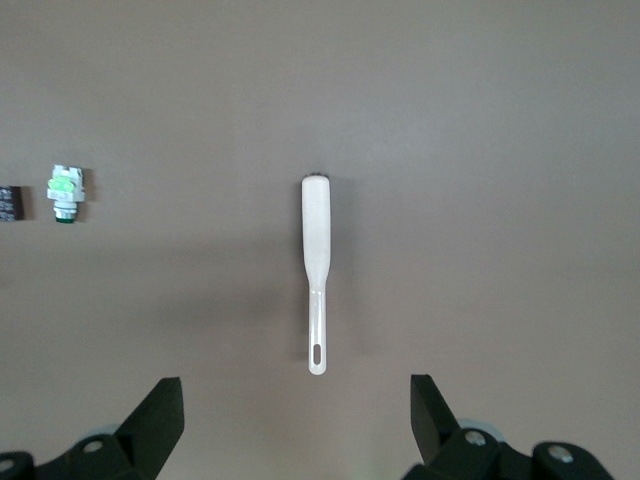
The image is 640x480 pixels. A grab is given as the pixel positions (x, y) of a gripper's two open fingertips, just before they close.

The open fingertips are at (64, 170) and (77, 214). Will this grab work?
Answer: No

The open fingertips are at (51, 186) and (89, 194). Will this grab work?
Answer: Yes

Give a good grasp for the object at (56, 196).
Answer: [[45, 185], [93, 201]]

